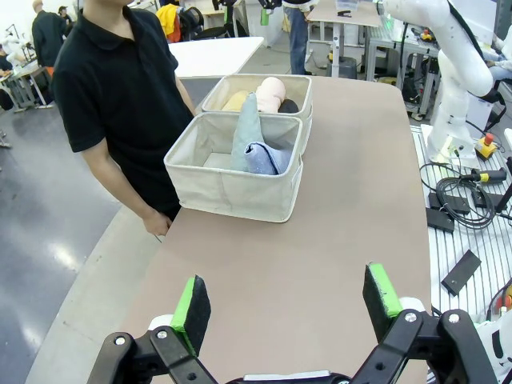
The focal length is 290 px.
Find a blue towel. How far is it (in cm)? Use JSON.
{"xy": [266, 160], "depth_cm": 56.3}
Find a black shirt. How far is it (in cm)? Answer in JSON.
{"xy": [116, 91], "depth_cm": 62.7}
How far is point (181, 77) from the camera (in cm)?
129.5
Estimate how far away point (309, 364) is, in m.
0.435
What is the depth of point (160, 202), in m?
0.899
